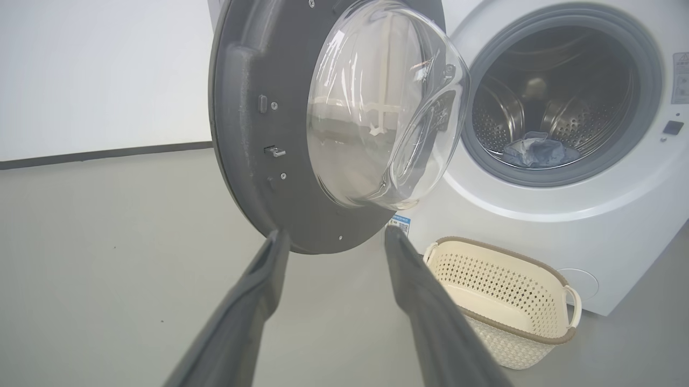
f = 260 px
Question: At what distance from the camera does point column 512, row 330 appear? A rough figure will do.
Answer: 16in

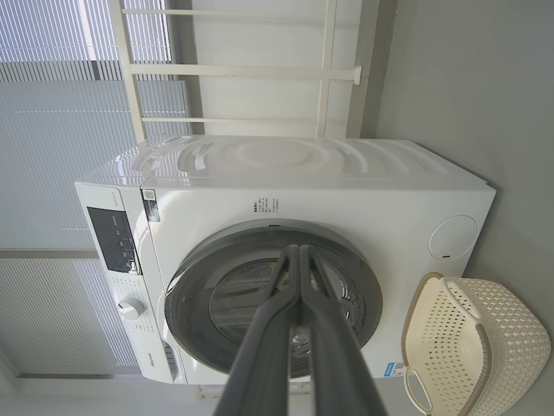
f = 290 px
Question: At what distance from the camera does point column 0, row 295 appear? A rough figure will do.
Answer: 66in

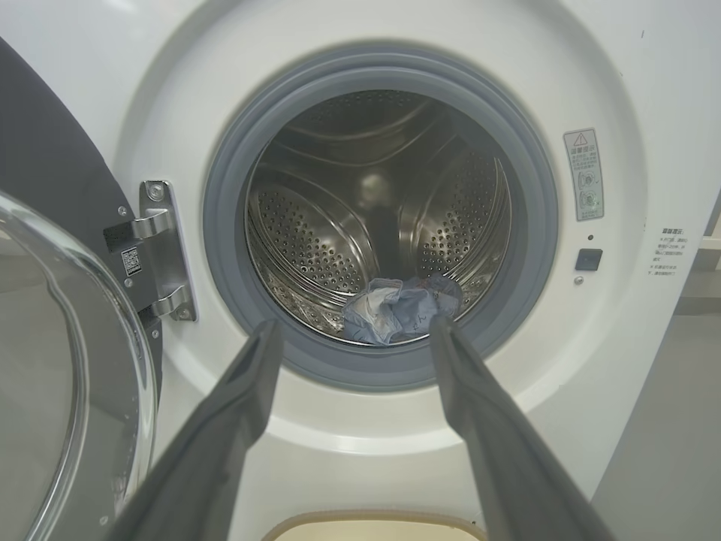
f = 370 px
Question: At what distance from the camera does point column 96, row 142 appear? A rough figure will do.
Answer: 11in

